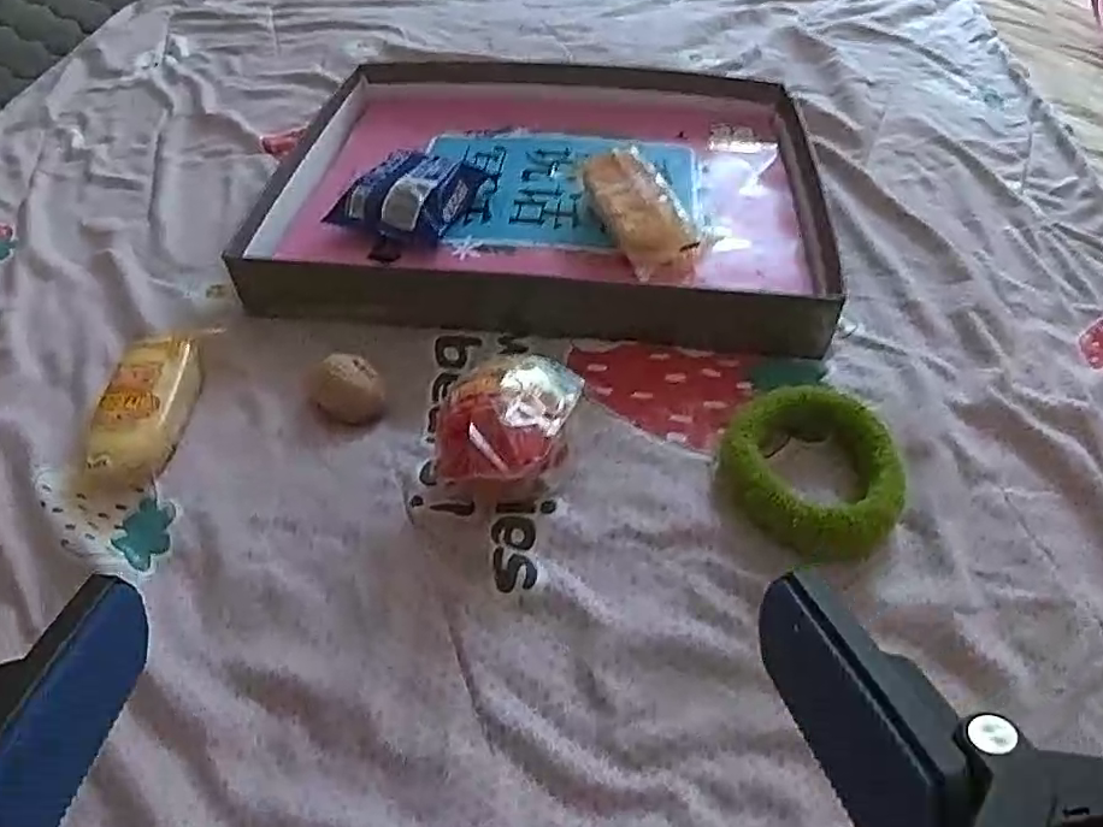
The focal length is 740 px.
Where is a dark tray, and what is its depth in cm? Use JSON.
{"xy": [526, 314], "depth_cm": 34.9}
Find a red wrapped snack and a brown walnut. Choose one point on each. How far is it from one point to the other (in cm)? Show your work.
Red wrapped snack: pixel (503, 429), depth ~ 24.8 cm
Brown walnut: pixel (347, 387), depth ~ 32.0 cm
Offset across the image ~ 6.5 cm
Depth offset = 32.0 - 24.8 = 7.2 cm
Distance = sqrt(offset across the image**2 + depth offset**2) = sqrt(6.5**2 + 7.2**2) = 9.7 cm
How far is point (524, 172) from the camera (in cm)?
44.0
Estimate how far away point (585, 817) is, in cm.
18.9
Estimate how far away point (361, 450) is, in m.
0.31
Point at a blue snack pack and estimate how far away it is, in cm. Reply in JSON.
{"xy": [406, 198], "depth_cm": 39.0}
